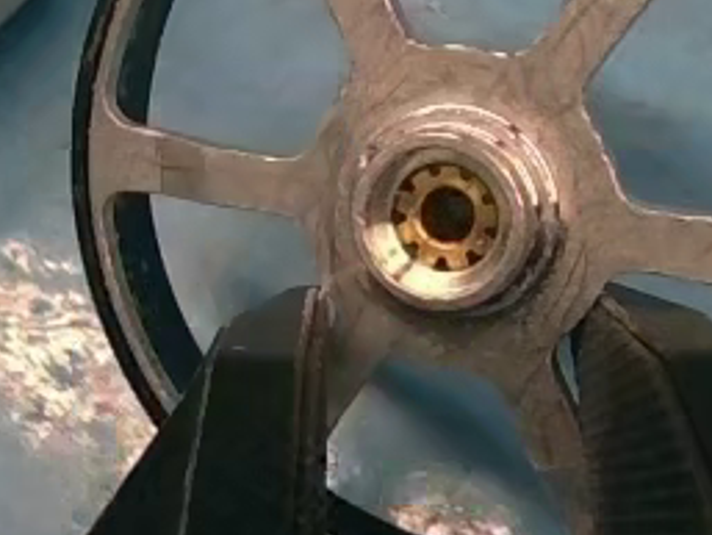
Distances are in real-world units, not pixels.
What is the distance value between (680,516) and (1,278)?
0.11 m

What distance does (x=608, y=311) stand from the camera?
0.286ft

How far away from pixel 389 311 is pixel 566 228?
0.02 meters

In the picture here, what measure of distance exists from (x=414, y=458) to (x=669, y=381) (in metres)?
0.06

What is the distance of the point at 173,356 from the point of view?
119 millimetres

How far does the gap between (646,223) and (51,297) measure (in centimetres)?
8.9

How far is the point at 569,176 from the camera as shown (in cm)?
9.5

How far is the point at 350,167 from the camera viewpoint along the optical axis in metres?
0.10

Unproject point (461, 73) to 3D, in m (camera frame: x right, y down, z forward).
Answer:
(0.009, -0.017, 0.097)

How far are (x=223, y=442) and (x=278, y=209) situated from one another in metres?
0.03

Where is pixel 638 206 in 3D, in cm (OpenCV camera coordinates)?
(2.5, -0.5, 9.6)

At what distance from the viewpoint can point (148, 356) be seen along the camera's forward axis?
116 mm

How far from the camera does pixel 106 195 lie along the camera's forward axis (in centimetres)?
11.1

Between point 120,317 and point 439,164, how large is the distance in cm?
4.0

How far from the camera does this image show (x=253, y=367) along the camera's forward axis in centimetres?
8.0

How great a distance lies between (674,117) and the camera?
0.15 m

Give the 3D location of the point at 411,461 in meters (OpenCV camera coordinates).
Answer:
(0.007, 0.024, 0.138)

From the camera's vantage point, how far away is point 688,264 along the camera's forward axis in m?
0.10
